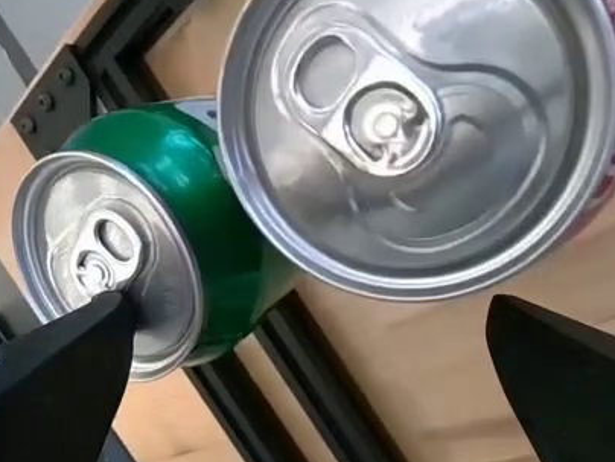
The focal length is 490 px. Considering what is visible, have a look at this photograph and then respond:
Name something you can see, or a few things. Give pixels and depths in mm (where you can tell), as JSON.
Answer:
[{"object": "red can", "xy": [442, 107]}, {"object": "green can", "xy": [143, 252], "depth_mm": 102}]

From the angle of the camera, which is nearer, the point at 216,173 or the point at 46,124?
the point at 216,173

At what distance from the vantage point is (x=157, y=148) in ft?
0.343

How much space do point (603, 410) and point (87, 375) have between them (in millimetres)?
81

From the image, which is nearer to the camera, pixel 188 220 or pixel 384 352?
pixel 188 220

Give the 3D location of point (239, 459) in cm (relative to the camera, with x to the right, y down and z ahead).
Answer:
(-4.1, 13.9, 29.5)

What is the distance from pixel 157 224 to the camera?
3.92 inches

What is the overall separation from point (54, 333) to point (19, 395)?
19mm

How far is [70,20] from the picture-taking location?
4.350ft

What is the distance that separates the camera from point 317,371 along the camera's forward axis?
0.756 feet

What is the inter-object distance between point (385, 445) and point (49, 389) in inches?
8.16

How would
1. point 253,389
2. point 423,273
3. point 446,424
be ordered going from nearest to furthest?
point 423,273 < point 446,424 < point 253,389

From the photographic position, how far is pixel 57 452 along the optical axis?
0.233ft

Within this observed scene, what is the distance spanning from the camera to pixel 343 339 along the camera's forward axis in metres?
0.239

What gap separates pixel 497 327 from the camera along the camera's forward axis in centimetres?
10.6

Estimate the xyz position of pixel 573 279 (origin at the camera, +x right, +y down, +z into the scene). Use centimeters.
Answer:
(9.7, 1.8, 19.2)

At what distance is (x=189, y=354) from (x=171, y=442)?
0.247m

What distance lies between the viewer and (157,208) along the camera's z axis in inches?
3.86
